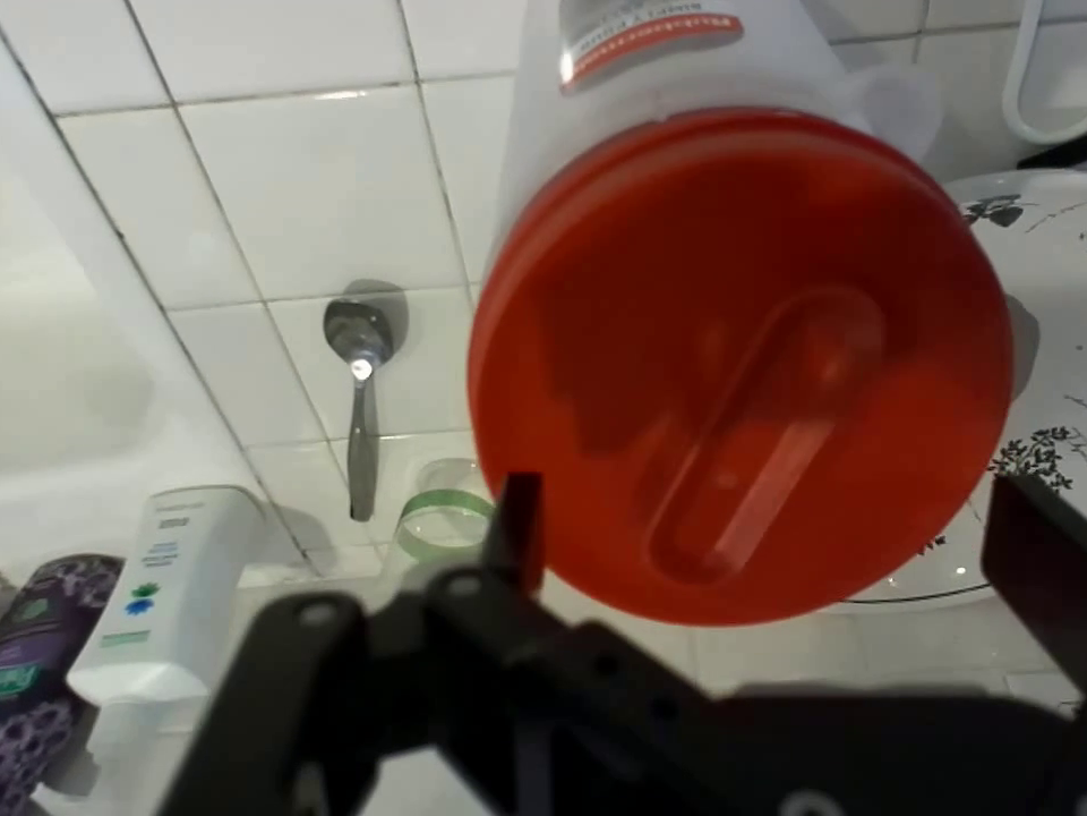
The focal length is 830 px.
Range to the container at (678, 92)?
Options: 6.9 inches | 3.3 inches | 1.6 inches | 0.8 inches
6.9 inches
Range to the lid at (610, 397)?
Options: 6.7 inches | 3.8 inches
6.7 inches
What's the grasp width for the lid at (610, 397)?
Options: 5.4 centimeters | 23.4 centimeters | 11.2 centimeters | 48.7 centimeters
11.2 centimeters
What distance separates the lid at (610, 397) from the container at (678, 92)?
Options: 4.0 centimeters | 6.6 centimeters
6.6 centimeters
